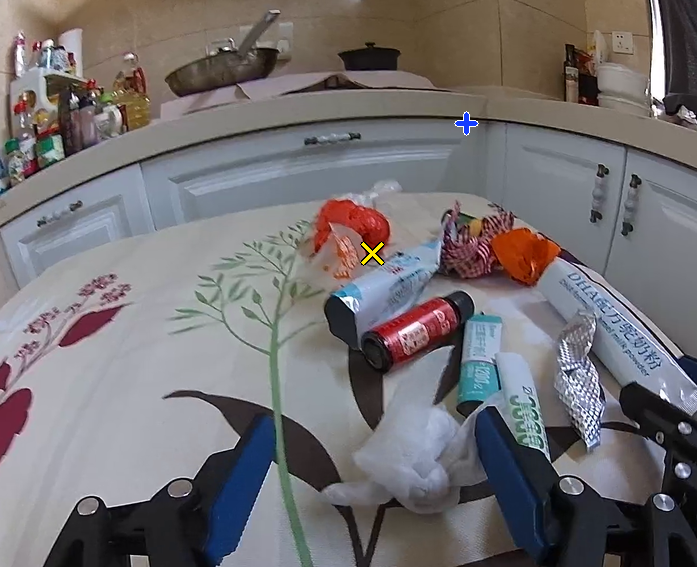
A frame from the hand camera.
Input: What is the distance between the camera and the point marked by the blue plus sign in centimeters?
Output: ~75.4 centimeters
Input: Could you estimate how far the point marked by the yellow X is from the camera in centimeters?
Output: ~28.8 centimeters
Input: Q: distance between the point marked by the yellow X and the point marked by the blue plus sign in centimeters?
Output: ~65.0 centimeters
